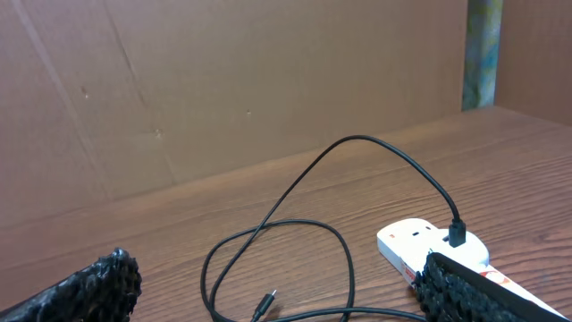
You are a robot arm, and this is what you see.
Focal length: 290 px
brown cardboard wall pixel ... [223, 80]
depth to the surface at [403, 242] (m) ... 0.306
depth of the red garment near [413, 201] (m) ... Red garment not found.
